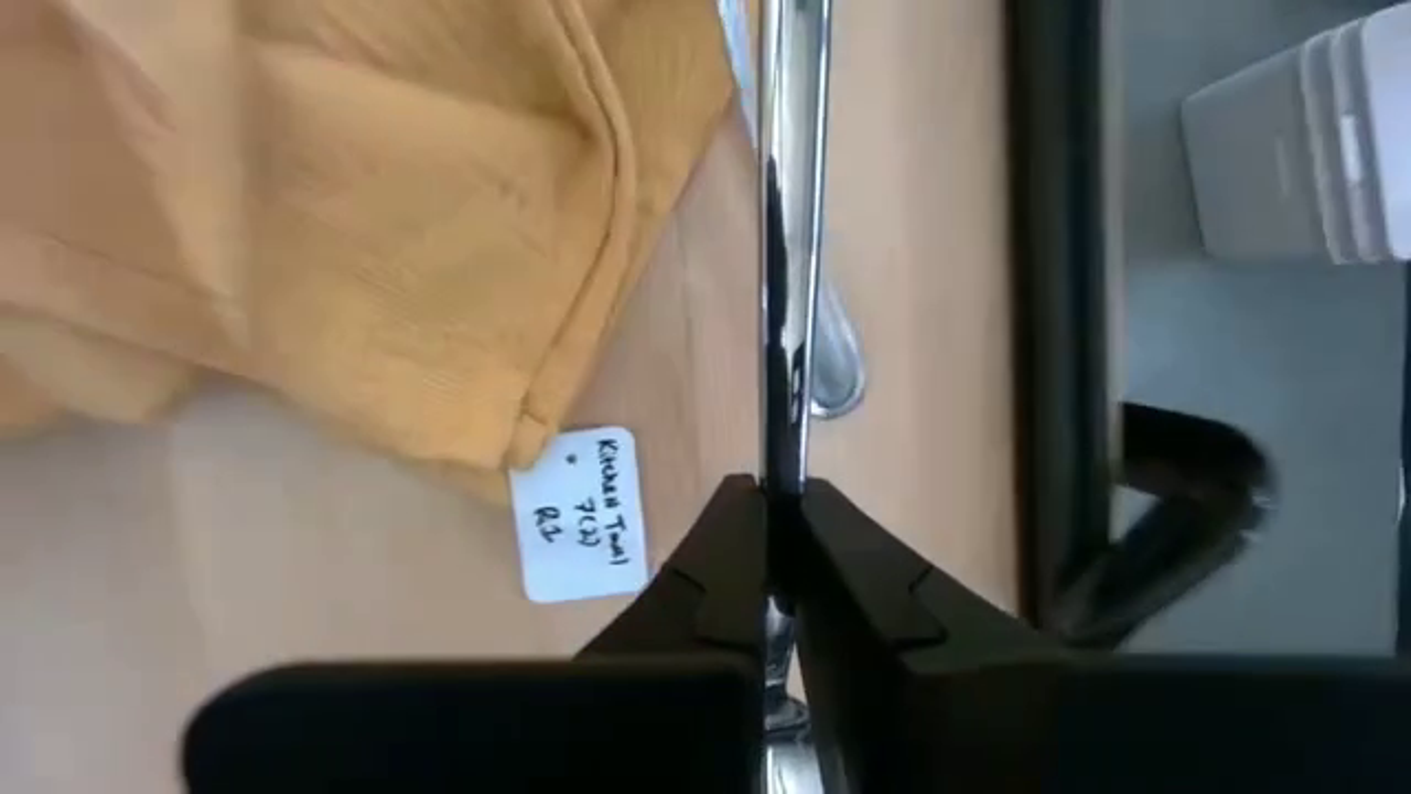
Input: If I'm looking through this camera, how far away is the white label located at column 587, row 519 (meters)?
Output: 0.197
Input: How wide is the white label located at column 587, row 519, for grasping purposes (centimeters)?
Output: 3.5
